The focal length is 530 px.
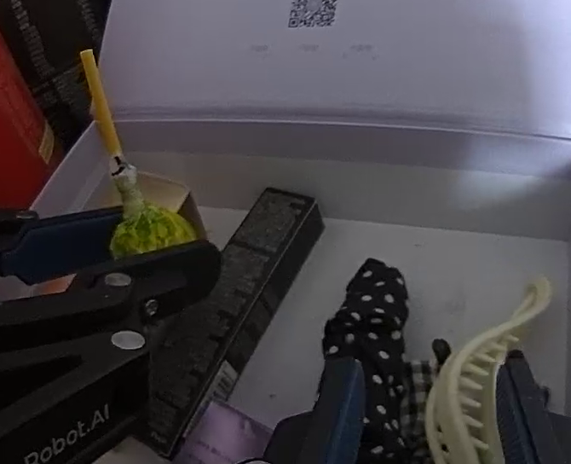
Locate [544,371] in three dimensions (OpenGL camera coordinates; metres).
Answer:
(0.088, -0.050, -0.162)

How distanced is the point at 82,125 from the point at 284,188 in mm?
135

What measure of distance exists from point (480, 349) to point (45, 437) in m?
0.12

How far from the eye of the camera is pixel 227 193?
0.24 m

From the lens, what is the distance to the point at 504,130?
0.16 meters

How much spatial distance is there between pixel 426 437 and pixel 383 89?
117 millimetres

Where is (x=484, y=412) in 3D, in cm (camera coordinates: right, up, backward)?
(5.2, -4.9, -12.8)

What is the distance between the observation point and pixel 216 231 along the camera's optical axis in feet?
0.80

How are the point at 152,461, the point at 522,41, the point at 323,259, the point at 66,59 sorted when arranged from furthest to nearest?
the point at 66,59
the point at 323,259
the point at 152,461
the point at 522,41

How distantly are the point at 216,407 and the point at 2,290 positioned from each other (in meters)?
0.10

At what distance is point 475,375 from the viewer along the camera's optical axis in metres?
0.14

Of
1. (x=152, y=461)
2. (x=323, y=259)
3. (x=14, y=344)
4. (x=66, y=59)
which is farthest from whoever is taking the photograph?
(x=66, y=59)

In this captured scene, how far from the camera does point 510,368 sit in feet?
0.34

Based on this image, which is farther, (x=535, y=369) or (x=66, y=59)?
(x=66, y=59)

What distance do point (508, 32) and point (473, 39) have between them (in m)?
0.01

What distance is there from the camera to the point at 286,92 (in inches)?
7.67

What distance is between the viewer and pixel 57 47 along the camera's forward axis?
0.817 feet

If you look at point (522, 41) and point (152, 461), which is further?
point (152, 461)

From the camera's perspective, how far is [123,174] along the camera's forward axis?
15.1 cm

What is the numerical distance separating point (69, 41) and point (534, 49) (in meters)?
0.23

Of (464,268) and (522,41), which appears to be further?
(464,268)

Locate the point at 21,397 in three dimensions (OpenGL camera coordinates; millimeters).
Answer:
(-51, -29, -87)

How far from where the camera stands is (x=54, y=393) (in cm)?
8.2
